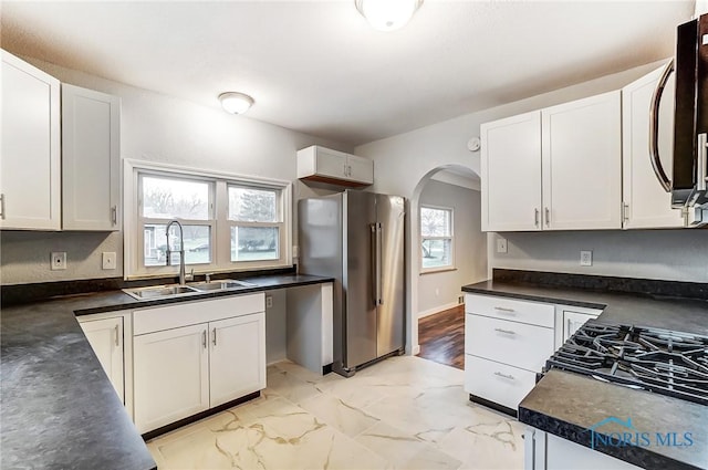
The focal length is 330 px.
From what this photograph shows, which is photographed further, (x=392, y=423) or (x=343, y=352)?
(x=343, y=352)

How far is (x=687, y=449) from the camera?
574 mm

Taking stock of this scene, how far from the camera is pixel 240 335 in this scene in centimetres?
241

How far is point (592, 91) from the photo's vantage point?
2387 mm

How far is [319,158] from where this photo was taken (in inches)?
130

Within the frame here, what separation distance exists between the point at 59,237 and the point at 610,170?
357 cm

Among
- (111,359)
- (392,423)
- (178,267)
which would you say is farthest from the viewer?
(178,267)

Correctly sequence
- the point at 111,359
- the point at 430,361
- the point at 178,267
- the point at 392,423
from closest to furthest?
the point at 111,359, the point at 392,423, the point at 178,267, the point at 430,361

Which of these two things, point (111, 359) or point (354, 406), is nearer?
point (111, 359)

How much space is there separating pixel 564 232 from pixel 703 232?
72 centimetres

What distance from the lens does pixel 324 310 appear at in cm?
300

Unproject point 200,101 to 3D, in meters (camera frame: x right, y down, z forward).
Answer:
(-1.27, -1.11, 2.72)

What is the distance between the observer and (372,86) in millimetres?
2465

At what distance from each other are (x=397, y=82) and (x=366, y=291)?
1.82 m

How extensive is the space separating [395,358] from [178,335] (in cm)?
211

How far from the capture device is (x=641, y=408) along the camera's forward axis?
2.34ft

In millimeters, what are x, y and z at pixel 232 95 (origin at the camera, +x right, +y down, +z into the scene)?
(-943, -1085, 2549)

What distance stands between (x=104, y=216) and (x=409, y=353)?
115 inches

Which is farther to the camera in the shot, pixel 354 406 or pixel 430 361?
pixel 430 361

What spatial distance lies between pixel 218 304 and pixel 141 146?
4.44ft

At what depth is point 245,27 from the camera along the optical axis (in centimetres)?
177

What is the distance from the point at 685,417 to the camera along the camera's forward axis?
0.68 meters

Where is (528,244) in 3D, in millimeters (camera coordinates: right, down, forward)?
(1419, 81, 2668)
